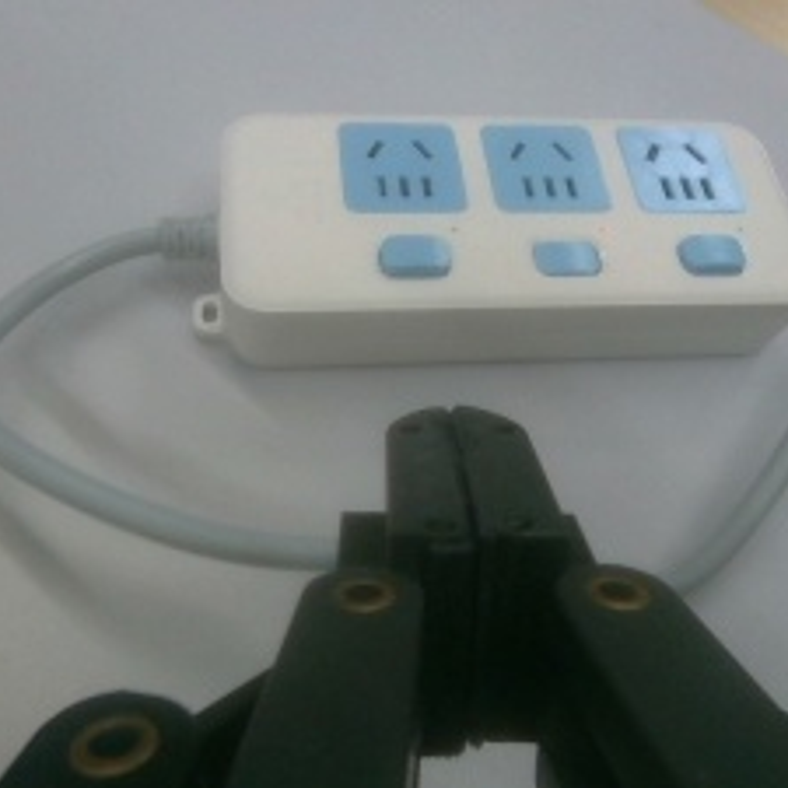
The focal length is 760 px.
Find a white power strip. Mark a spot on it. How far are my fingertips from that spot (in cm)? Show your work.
Where the fingertips would meet: pixel (440, 464), depth ≈ 11.2 cm
White power strip: pixel (439, 239), depth ≈ 20.3 cm
Ahead = object depth - fingertip depth = 20.3 - 11.2 = 9.1 cm
Right of the fingertips ≈ 0.7 cm
Down from the fingertips ≈ -5.4 cm
Total distance = sqrt(ahead^2 + right^2 + down^2) = sqrt(9.1^2 + 0.7^2 + (-5.4)^2) = 10.6 cm
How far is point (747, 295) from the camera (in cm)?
20.8
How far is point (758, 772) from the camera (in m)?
0.051
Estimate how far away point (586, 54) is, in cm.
29.4
